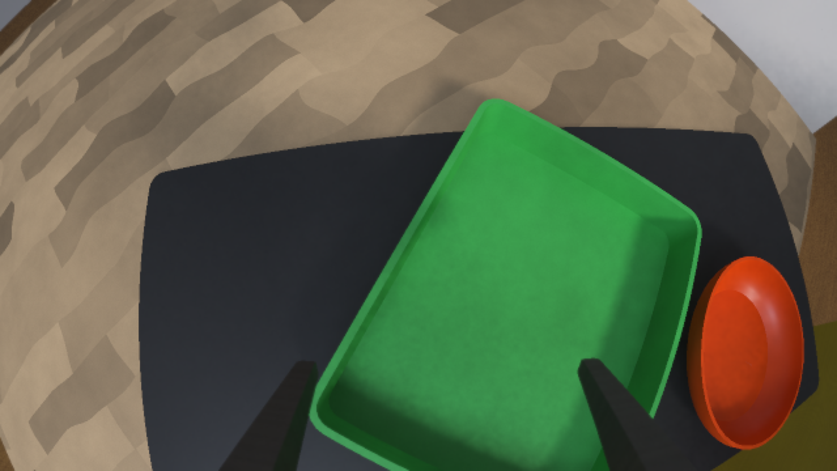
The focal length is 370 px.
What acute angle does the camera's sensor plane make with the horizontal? 19°
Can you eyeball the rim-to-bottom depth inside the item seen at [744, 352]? 0.026 m
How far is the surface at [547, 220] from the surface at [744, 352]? 0.179 m
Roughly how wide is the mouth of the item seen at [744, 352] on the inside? 0.119 m
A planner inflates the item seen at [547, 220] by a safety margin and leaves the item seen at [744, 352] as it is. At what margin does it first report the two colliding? 0.017 m
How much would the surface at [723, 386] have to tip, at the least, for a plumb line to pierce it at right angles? 0°
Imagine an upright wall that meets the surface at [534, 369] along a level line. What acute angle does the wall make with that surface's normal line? 0°
